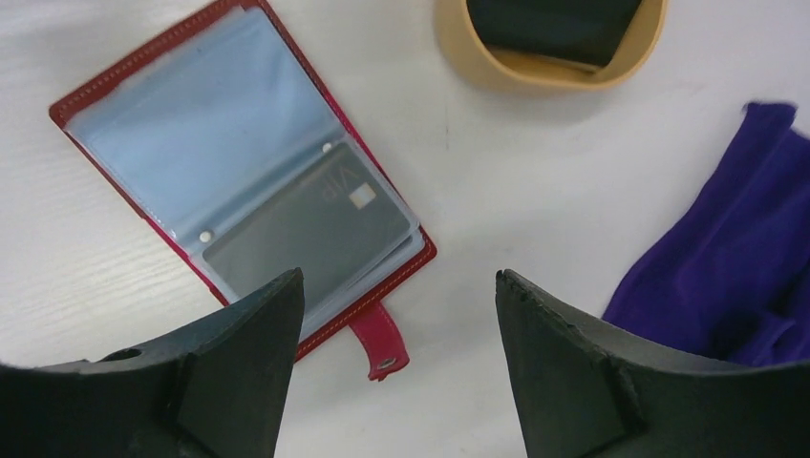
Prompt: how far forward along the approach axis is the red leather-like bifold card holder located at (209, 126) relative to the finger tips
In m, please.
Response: The red leather-like bifold card holder located at (209, 126): 0.069 m.

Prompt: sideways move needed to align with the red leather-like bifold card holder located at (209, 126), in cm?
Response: For the red leather-like bifold card holder located at (209, 126): 8.4 cm to the left.

